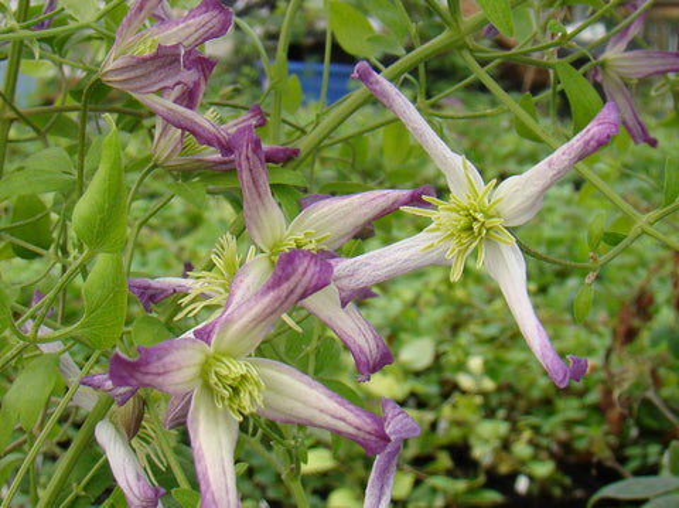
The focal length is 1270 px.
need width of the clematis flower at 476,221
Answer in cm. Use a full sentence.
The estimated width of the clematis flower at 476,221 is 4 cm.

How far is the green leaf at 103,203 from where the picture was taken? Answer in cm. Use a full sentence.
Along the camera's viewing axis, the green leaf at 103,203 is 13 cm out.

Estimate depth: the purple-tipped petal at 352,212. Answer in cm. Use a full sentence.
The depth of the purple-tipped petal at 352,212 is 16 cm.

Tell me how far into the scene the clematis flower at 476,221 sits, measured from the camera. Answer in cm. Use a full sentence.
The clematis flower at 476,221 appears at a camera distance of 15 cm.

